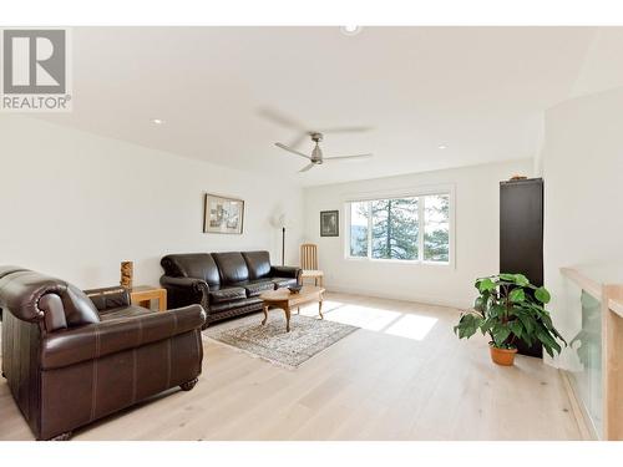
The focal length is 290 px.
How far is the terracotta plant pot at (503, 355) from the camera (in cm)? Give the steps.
Edge pixels: (490, 353), (516, 353)
Actual size: about 23.6 cm
Size in the image = 516 - 490 = 26 px
Distance = focal length * actual size / size in the image = 290 * 23.6 / 26 = 263.2 cm
